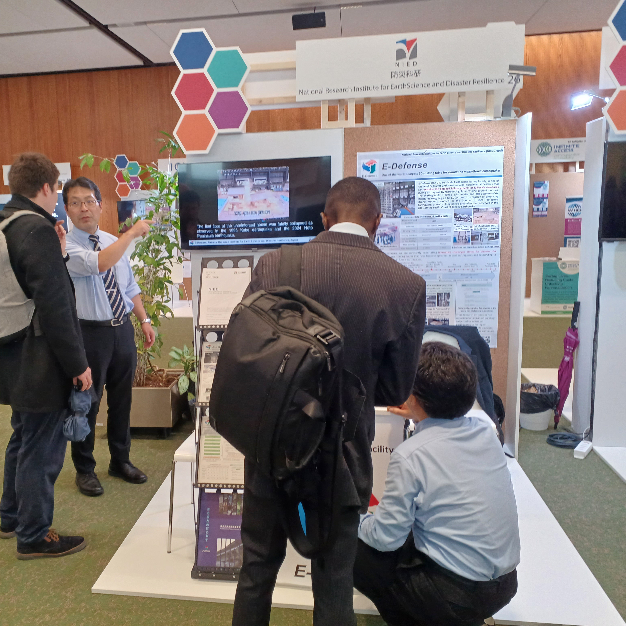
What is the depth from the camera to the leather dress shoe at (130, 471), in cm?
381.1
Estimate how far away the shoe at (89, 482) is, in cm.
370.1
